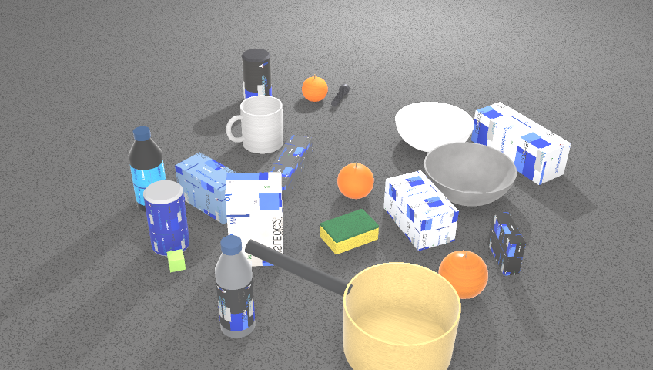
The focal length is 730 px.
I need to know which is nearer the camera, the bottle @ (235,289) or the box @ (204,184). The bottle
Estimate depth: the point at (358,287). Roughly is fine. 1.1 metres
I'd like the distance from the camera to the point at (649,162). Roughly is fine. 1.5 metres
